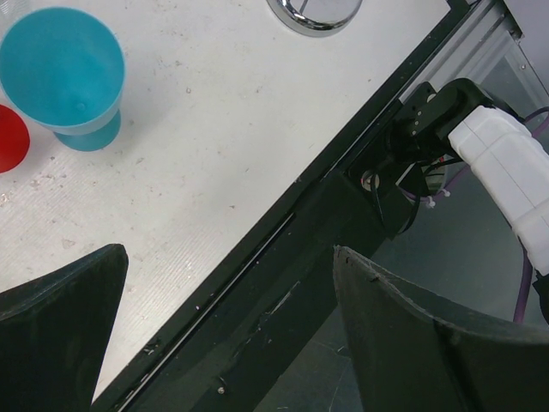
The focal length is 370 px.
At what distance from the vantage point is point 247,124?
18.59 inches

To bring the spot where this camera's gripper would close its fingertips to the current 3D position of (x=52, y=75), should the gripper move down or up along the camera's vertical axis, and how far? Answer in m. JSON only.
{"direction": "up", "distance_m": 0.125}

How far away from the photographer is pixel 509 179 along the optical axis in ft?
1.187

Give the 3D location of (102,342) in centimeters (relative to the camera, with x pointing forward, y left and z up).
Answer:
(11.9, 5.8, -4.6)

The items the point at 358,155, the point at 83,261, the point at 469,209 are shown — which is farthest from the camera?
the point at 469,209

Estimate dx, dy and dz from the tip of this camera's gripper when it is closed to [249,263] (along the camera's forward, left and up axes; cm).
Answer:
(33.2, 1.5, -5.5)

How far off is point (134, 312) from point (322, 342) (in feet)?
0.849

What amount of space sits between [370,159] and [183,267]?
0.977 ft

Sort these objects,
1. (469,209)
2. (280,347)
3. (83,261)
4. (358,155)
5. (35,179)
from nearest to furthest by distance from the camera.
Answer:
(83,261), (35,179), (280,347), (358,155), (469,209)

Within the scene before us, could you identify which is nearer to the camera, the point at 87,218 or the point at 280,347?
the point at 87,218

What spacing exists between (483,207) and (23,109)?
2.133 ft

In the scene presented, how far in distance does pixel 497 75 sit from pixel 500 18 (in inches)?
3.68

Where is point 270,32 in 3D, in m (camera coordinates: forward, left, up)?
(0.483, 0.006, 0.225)

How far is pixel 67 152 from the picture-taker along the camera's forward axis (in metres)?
0.390

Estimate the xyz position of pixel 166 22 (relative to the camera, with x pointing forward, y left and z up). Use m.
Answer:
(0.430, 0.128, 0.217)

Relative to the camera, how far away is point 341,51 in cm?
52.5

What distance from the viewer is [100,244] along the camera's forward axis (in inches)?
15.96

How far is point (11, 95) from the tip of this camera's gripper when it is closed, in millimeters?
203

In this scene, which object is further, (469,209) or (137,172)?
(469,209)

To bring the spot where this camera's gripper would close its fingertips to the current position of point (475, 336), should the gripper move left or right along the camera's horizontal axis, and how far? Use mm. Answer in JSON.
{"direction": "right", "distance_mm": 52}

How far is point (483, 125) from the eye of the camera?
1.314 ft

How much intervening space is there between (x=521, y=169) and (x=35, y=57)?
0.418 meters

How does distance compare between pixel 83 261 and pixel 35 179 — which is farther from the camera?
pixel 35 179

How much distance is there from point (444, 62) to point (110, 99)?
1.709 feet

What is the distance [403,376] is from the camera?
0.284 feet

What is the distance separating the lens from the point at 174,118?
436 mm

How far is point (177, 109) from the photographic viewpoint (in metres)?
0.437
